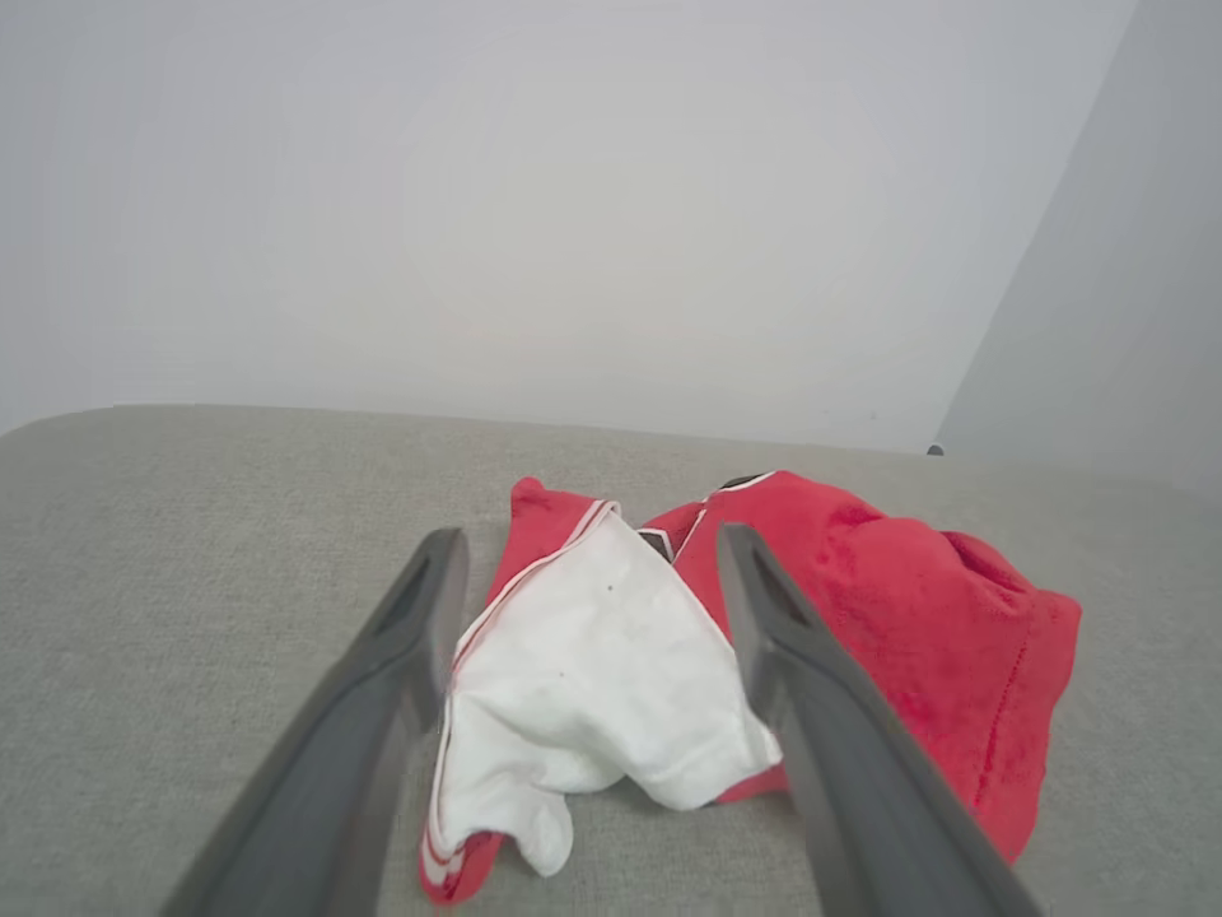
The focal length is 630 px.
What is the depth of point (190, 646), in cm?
26.8
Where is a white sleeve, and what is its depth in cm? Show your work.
Position in the image: (589, 669)
Edges: (437, 758), (713, 622)
Span in the image = √((713 − 437)² + (758 − 622)²) = 308 px
True span ≈ 9.8 cm
Depth = focal length × true span / span in the image = 630 × 9.8 / 308 = 20.0 cm
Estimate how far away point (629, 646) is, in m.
0.214
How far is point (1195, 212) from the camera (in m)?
0.701
